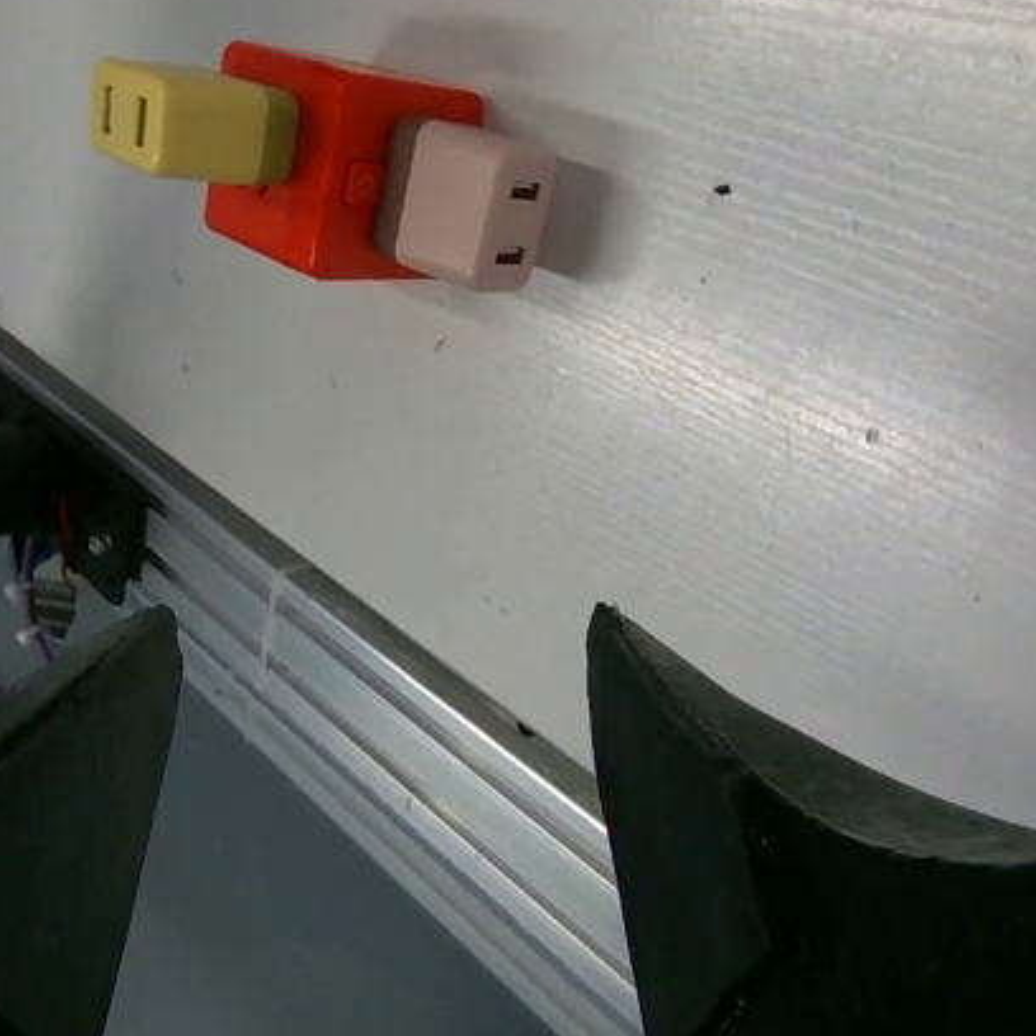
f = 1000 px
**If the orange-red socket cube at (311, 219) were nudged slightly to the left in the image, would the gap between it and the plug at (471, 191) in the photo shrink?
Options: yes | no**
no

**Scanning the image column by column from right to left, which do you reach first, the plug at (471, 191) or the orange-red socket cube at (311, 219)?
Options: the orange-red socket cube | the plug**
the plug

